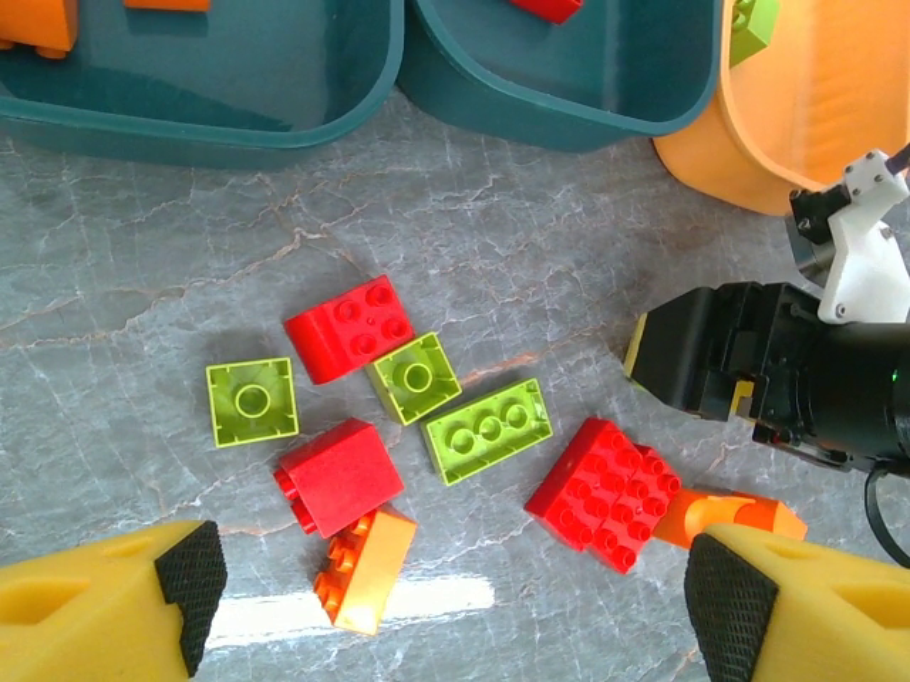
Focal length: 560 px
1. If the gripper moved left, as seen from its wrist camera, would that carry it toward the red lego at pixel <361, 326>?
Yes.
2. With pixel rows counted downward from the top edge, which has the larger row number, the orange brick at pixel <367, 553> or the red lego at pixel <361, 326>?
The orange brick.
